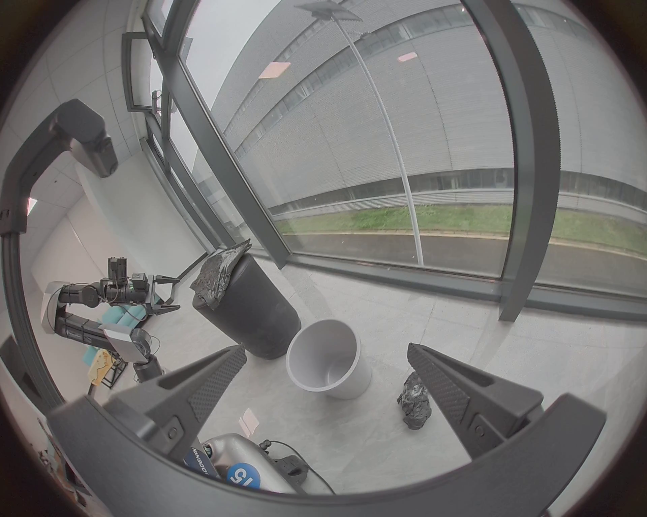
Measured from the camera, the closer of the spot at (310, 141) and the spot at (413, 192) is the spot at (413, 192).
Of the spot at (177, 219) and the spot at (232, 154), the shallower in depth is the spot at (232, 154).
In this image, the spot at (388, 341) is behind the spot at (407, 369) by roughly 4.6 in.
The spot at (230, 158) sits 40.9 in from the camera.
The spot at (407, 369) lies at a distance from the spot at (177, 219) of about 163.2 in.
